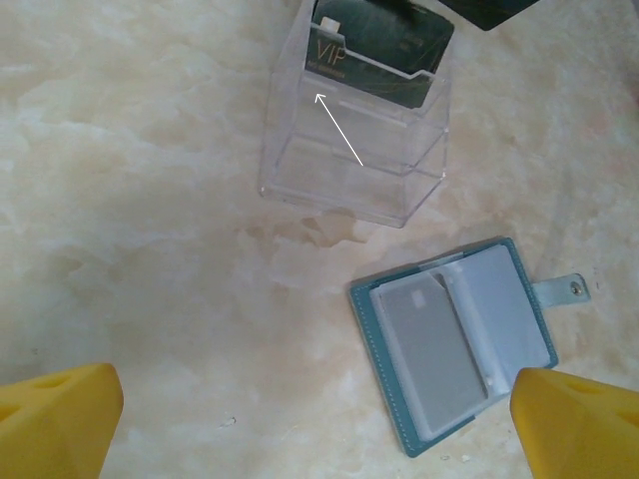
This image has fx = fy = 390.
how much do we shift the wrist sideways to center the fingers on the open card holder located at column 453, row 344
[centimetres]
right by 8.9

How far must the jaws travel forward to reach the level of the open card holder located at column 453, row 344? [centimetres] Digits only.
13.0

